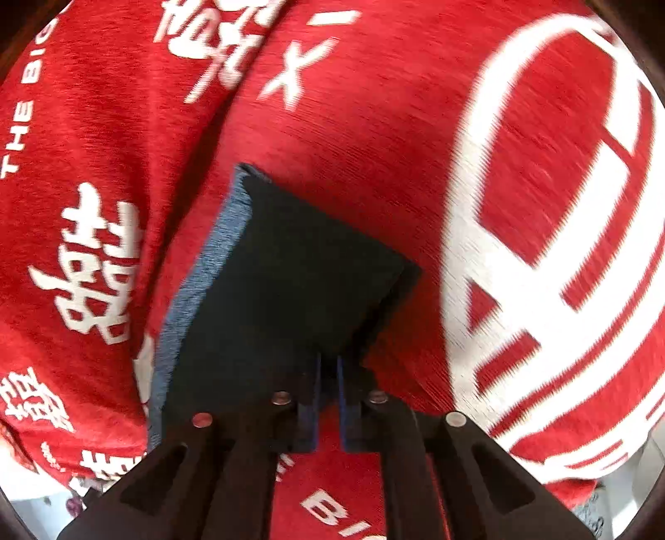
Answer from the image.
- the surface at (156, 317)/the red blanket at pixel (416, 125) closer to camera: The red blanket at pixel (416, 125).
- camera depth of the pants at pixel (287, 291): 139 mm.
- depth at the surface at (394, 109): 96 mm.
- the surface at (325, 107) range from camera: 121 mm.
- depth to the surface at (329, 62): 114 mm.
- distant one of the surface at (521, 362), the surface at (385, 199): The surface at (385, 199).
